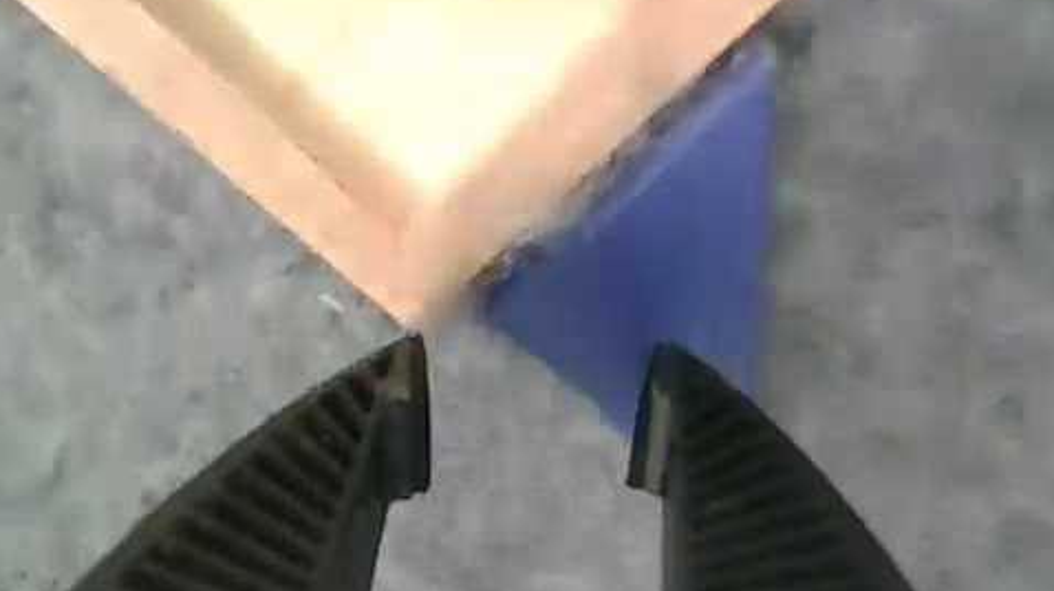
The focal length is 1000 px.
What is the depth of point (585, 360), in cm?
12.6
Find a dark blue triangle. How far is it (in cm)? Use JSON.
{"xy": [658, 239], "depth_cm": 11.9}
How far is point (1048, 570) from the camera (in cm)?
14.9
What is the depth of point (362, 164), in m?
0.120
